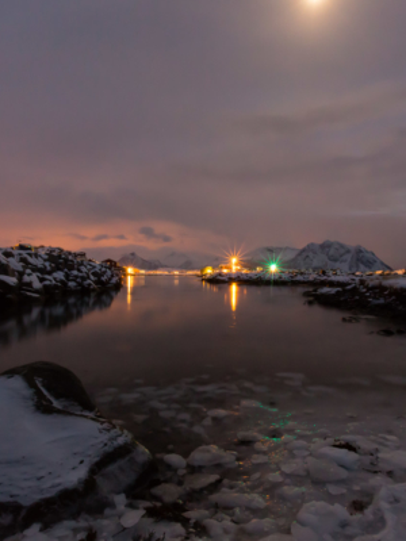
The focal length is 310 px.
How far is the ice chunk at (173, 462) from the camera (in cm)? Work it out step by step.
Opposite edges: (164, 454), (185, 467)
True span ≈ 30.7 cm
Span in pixels = √((185 - 164)² + (467 - 454)²) = 25 px
Distance = focal length · true span / span in pixels = 310 · 30.7 / 25 = 380.7 cm
